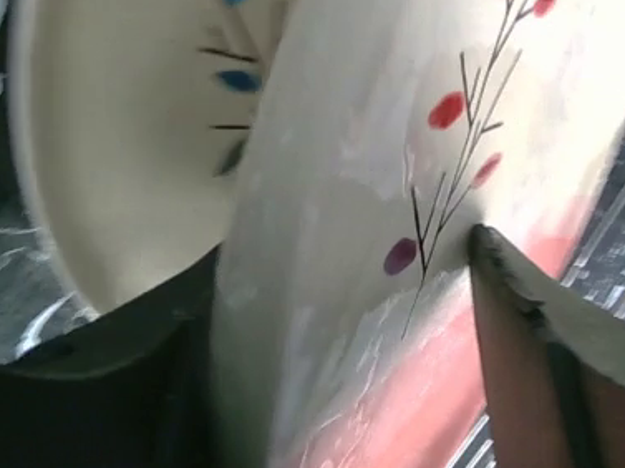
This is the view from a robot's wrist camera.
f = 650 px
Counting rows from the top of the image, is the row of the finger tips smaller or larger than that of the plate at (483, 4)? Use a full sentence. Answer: The row number is larger for the finger tips.
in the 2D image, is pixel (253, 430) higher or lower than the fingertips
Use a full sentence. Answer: Pixel (253, 430) is lower in the 2D image.
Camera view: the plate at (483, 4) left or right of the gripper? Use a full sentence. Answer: Compared with the jaws, the plate at (483, 4) is off to the right.
